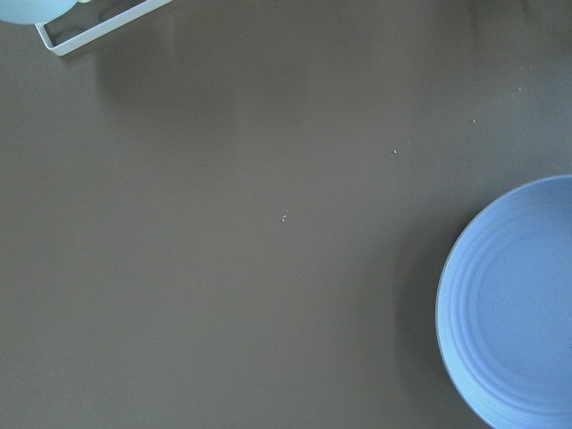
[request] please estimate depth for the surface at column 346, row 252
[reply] around 358 mm
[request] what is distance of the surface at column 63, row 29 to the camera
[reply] around 358 mm
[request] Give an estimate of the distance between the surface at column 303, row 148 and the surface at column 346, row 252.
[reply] around 97 mm
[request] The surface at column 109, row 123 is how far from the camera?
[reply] around 357 mm
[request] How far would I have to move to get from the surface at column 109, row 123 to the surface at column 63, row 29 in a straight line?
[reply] around 91 mm
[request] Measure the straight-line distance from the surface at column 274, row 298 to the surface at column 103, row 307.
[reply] around 147 mm
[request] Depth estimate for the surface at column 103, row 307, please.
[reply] around 355 mm
